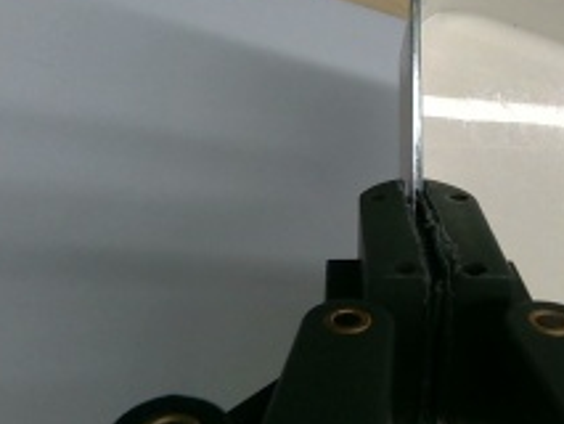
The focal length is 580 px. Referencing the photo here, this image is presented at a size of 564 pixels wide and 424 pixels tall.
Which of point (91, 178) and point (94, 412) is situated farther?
point (91, 178)

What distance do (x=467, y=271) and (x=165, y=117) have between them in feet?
0.499

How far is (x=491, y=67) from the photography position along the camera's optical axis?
0.154 meters

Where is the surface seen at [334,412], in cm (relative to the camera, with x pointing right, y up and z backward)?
(0.5, -1.9, -5.6)

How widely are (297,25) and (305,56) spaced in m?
0.018

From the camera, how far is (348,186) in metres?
0.232

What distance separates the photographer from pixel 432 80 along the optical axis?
0.143 meters

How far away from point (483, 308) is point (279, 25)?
209mm

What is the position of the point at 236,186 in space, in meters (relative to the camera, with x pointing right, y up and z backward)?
(-0.015, 0.009, -0.207)

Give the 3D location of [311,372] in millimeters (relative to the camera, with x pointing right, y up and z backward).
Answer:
(3, -17, -61)

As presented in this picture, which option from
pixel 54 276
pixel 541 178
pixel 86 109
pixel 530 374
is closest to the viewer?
pixel 530 374

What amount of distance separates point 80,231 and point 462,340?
0.131m

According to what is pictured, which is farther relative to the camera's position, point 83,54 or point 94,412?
point 83,54

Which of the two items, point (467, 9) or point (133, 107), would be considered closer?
point (467, 9)

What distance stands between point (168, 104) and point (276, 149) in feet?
0.140

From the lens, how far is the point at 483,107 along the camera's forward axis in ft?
0.483

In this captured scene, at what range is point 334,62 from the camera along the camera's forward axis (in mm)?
263

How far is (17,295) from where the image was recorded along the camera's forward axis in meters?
0.161

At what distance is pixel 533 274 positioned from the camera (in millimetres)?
132

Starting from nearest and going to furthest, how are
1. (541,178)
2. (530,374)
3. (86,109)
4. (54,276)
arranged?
(530,374), (541,178), (54,276), (86,109)

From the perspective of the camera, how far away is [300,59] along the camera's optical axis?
25.2 centimetres

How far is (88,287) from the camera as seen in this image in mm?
170
